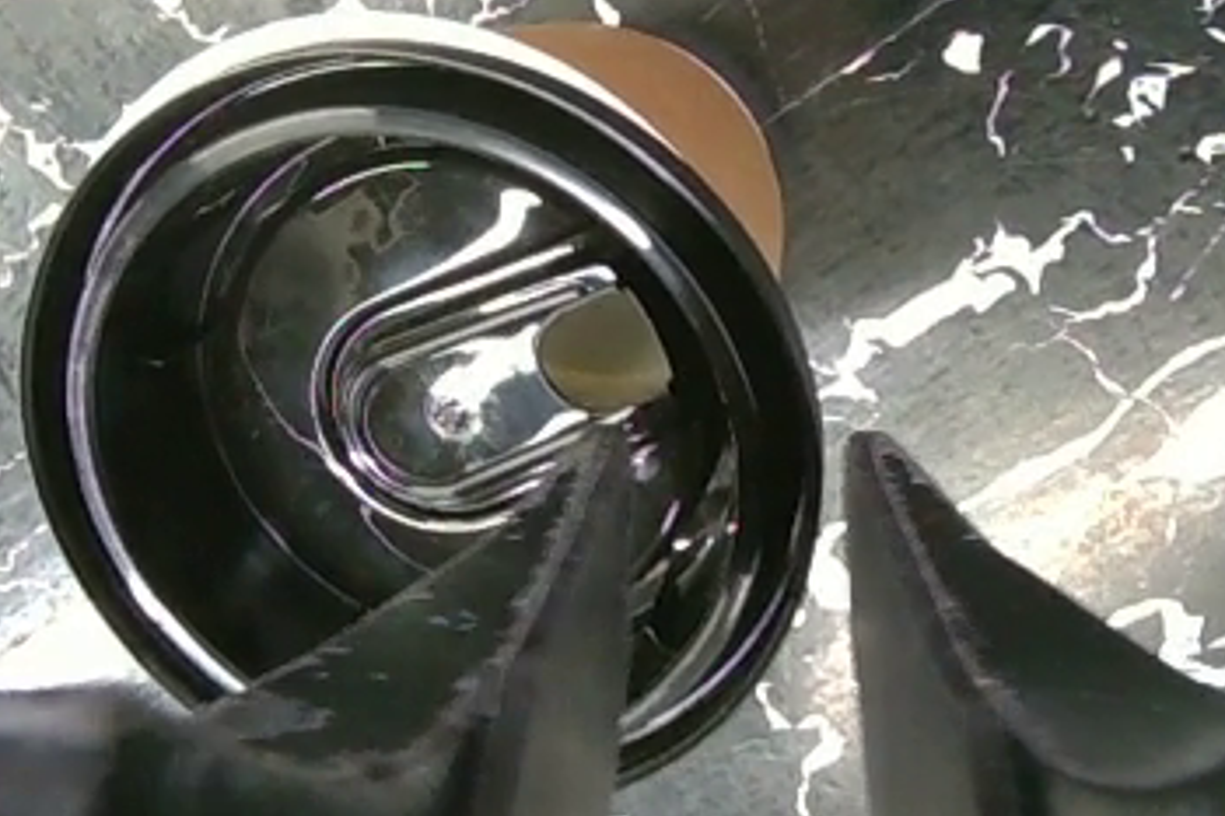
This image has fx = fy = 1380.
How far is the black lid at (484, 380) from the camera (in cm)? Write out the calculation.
Actual size ≈ 8.6 cm
Edges: (32, 300), (821, 440)
Size in the image = √((821 − 32)² + (440 − 300)²) = 801 px
Depth = focal length × actual size / size in the image = 1380 × 8.6 / 801 = 14.8 cm
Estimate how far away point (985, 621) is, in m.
0.091
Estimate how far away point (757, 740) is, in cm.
27.2
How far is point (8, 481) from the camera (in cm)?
28.3
